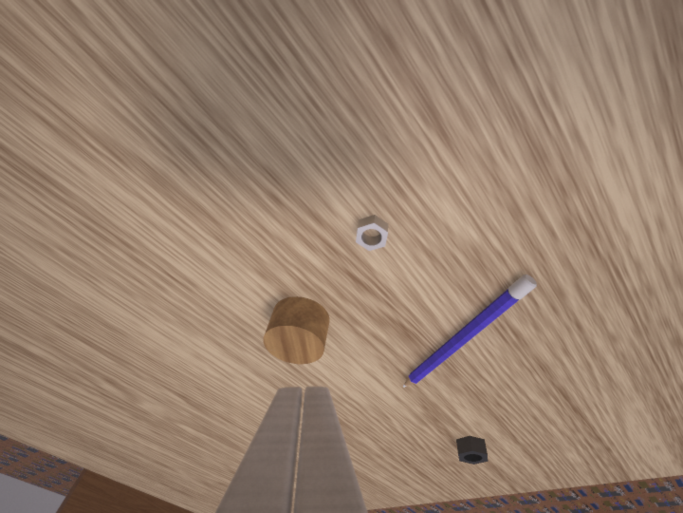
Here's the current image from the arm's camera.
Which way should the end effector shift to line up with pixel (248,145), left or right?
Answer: Left
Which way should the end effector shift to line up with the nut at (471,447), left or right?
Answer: Right
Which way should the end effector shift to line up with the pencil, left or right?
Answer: Right
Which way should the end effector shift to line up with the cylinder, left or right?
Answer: Left
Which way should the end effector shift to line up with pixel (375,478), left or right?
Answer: Right
